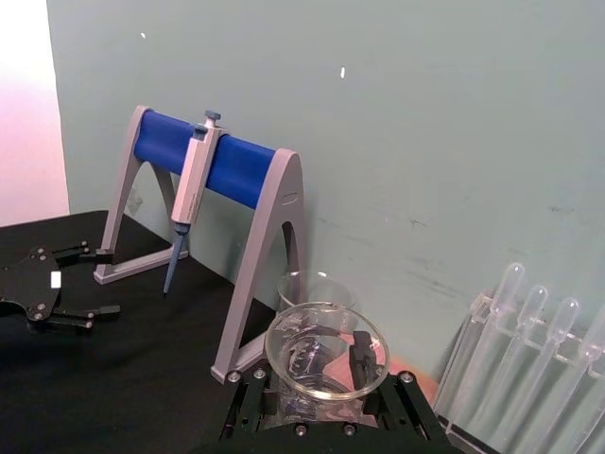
The spot at column 165, row 76 sits 0.637 metres from the camera.
The spot at column 418, row 273 lies at roughly 0.426 metres from the camera.
The segment joining the spot at column 507, row 48 and the spot at column 418, row 273 has a length of 0.238 metres.
